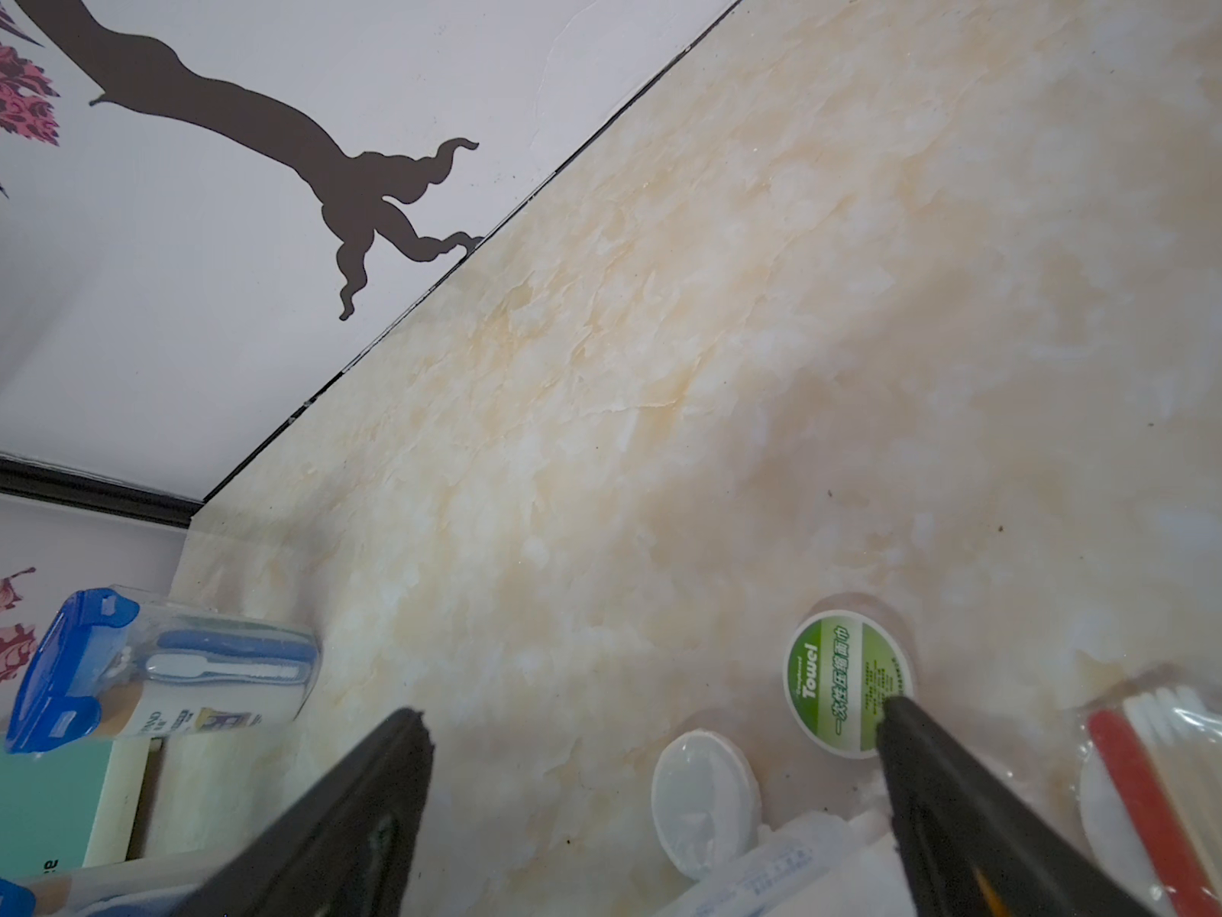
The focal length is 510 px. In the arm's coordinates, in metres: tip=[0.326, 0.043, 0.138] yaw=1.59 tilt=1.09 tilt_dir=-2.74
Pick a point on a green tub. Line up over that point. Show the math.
Green tub: pixel (848, 682)
Going straight down, the gripper lands at: (860, 740)
Error right in the picture ≈ 0.000 m
Error up in the picture ≈ 0.018 m
Picture right, in the arm's axes = (cos(yaw), sin(yaw)) = (cos(1.59), sin(1.59)) = (-0.019, 1.000)
Picture up, in the arm's axes = (-sin(yaw), cos(yaw)) = (-1.000, -0.019)
Move = error right * picture right + error up * picture up = 0.000 * (-0.019, 1.000) + 0.018 * (-1.000, -0.019) = (-0.018, 0.000) m
Goal = tip + move = (0.326, 0.043) + (-0.018, 0.000) = (0.308, 0.043) m
Length of the move = sqrt((-0.018)^2 + 0.000^2) = 0.018 m
Lined up before moving (within 0.02 m)? 0.018 < 0.02, so yes
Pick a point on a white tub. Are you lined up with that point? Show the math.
White tub: pixel (703, 803)
Going straight down, the gripper lands at: (860, 740)
Error right in the picture ≈ -0.062 m
Error up in the picture ≈ -0.021 m
Picture right, in the arm's axes = (cos(yaw), sin(yaw)) = (cos(1.59), sin(1.59)) = (-0.019, 1.000)
Picture up, in the arm's axes = (-sin(yaw), cos(yaw)) = (-1.000, -0.019)
Move = error right * picture right + error up * picture up = -0.062 * (-0.019, 1.000) + (-0.021) * (-1.000, -0.019) = (0.022, -0.062) m
Goal = tip + move = (0.326, 0.043) + (0.022, -0.062) = (0.348, -0.019) m
Length of the move = sqrt(0.022^2 + (-0.062)^2) = 0.066 m
Lined up (within 0.02 m)? 0.066 >= 0.02, so no
